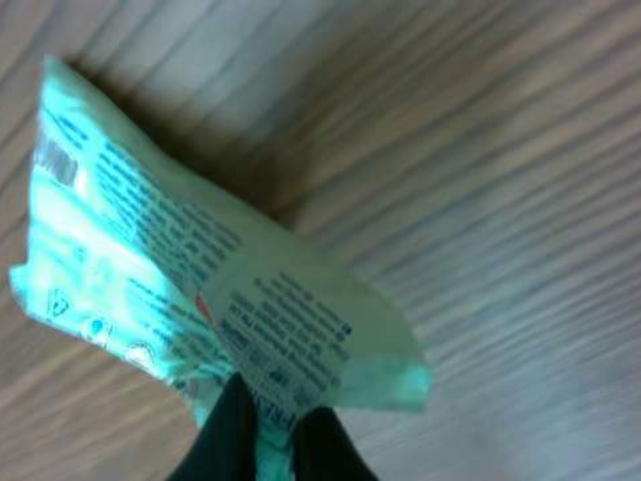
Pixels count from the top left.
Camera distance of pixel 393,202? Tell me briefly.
The distance from the camera to pixel 393,202 is 0.137 m.
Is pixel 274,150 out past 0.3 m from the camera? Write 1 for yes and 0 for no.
0
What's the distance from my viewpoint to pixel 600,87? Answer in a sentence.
The distance between the camera and pixel 600,87 comes out to 0.123 m.
